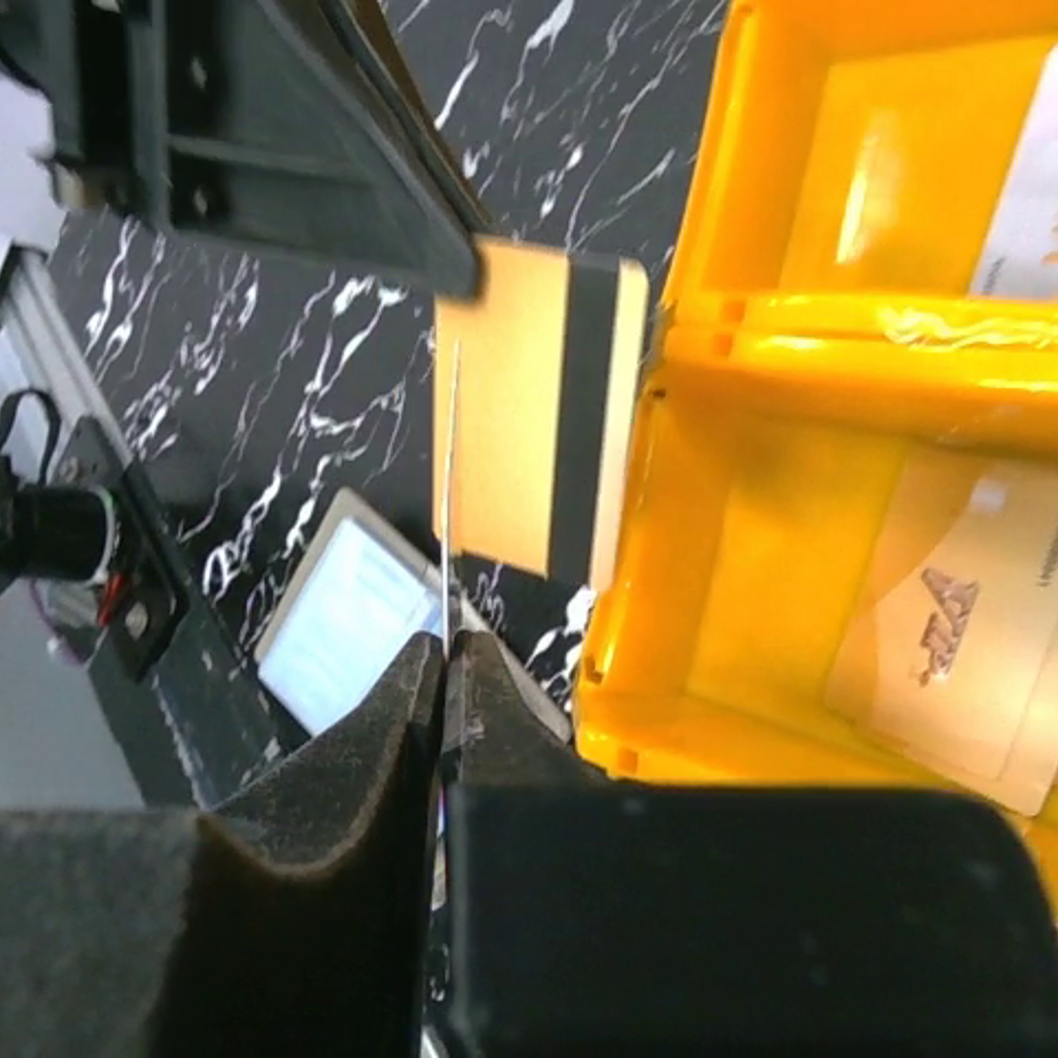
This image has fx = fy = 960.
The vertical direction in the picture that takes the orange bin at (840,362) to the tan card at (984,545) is down.
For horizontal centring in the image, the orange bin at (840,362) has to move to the left.
